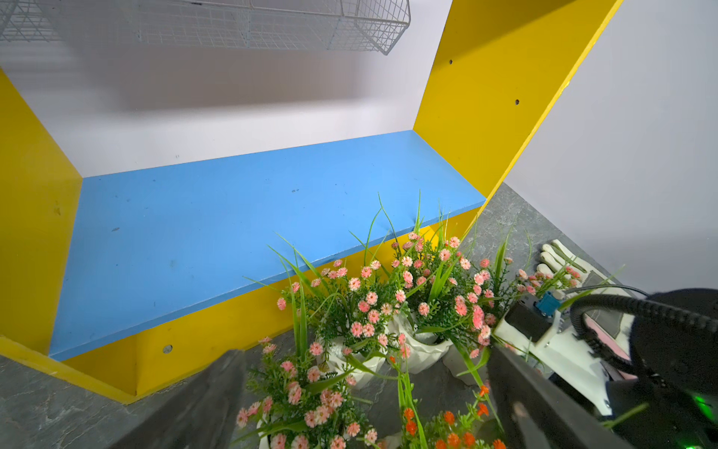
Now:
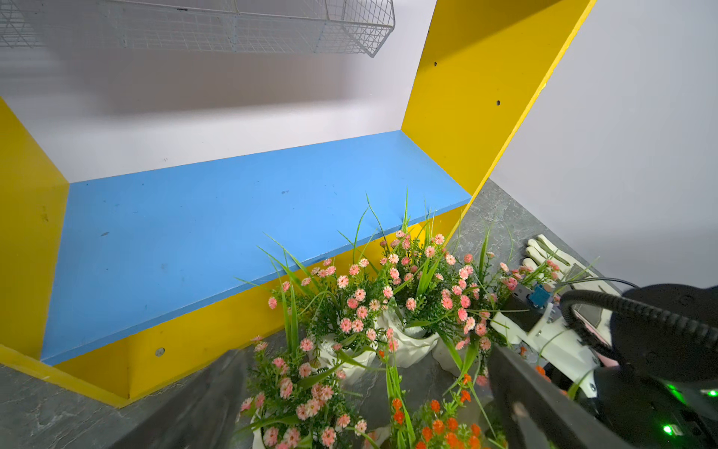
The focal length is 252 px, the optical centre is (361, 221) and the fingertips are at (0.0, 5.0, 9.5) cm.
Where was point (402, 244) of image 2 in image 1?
[415, 246]
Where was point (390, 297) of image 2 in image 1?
[402, 302]
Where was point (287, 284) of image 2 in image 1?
[296, 285]
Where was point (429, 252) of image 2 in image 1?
[444, 255]
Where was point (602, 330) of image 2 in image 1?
[621, 339]
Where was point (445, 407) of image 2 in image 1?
[460, 420]
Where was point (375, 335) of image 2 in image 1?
[386, 340]
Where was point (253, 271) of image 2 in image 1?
[262, 270]
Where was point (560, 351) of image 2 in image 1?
[569, 364]
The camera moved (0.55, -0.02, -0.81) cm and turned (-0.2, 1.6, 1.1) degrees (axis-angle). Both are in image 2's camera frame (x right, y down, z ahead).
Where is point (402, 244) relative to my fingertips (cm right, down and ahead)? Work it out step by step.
Match in image 1: (415, 246)
Lens distortion: small
With the camera's turn undone = (415, 246) rotated by (0.2, -1.6, -1.1) degrees = (408, 244)
Disparity in x = 408 - 402 = 6 px, too small to triangulate
Depth: about 26.4 cm
Right of the camera: about 4.3 cm
Down from the camera: about 2.2 cm
Offset = (right, down, depth) - fingertips = (4.3, 2.2, 26.4) - (0.0, 5.0, 9.5) = (4.3, -2.8, 16.9) cm
Between the fingers? no
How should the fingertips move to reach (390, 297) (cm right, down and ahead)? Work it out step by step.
Match in image 1: (402, 302)
Lens distortion: small
With the camera's turn undone = (402, 302) rotated by (0.2, -1.6, -1.1) degrees = (396, 300)
Disparity in x = 396 - 390 = 6 px, too small to triangulate
Depth: about 23.9 cm
Right of the camera: about 2.7 cm
Down from the camera: about 6.8 cm
Offset = (right, down, depth) - fingertips = (2.7, 6.8, 23.9) - (0.0, 5.0, 9.5) = (2.7, 1.8, 14.4) cm
Between the fingers? no
